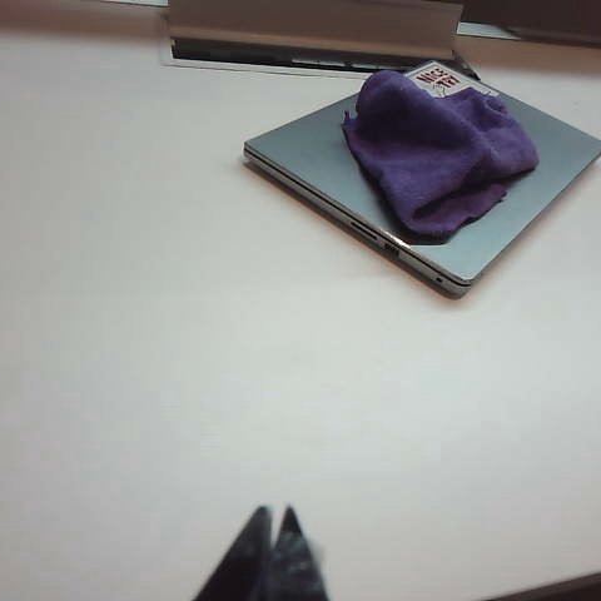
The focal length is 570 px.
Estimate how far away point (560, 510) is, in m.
0.322
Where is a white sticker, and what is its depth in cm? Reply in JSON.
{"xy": [433, 78], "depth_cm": 64.8}
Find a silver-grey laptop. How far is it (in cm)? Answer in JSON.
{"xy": [304, 153], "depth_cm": 49.1}
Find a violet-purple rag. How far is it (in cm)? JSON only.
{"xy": [438, 155], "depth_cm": 45.4}
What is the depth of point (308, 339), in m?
0.372
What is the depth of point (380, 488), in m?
0.310
